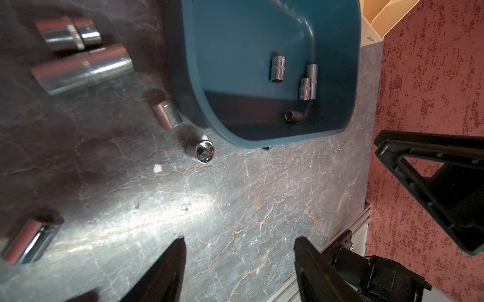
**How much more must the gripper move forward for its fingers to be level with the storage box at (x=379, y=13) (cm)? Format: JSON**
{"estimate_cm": 29.5}

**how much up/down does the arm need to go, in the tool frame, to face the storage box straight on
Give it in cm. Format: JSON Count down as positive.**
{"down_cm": -15.3}

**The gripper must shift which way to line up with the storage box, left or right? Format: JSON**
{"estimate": "right"}

